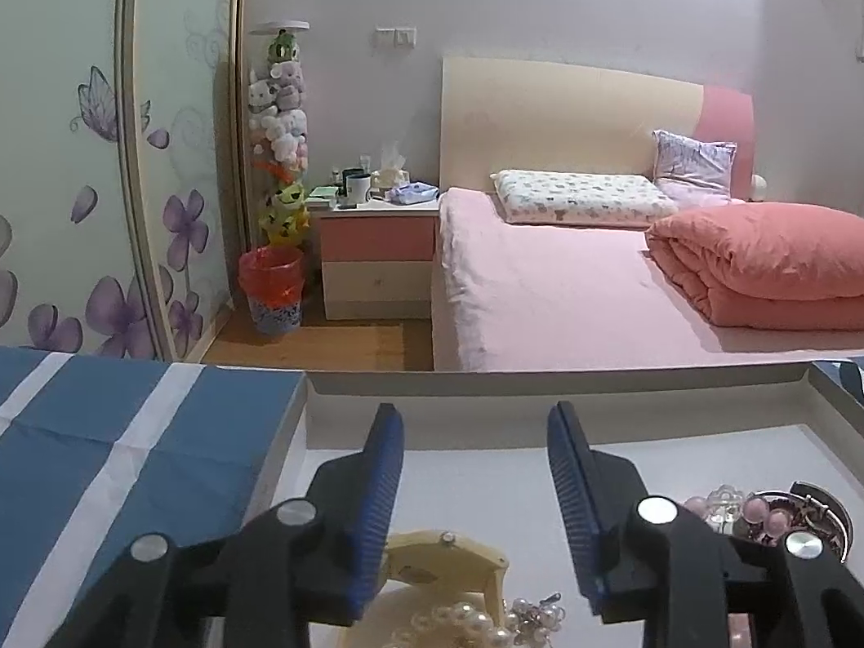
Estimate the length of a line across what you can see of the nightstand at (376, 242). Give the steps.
True size: about 45.3 cm
Opposite edges: (375, 201), (378, 318)
Apparent size = sqrt((378 - 375)^2 + (318 - 201)^2) = 117 px
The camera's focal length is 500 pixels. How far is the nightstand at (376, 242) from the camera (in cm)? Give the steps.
Distance from the camera = focal length * true size / apparent size = 500 * 45.3 / 117 = 193.6 cm
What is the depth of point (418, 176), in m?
2.084
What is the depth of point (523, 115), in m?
1.964
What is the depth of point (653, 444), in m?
0.261
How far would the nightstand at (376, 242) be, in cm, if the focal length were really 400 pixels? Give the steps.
Distance from the camera = focal length * true size / apparent size = 400 * 45.3 / 117 = 154.9 cm
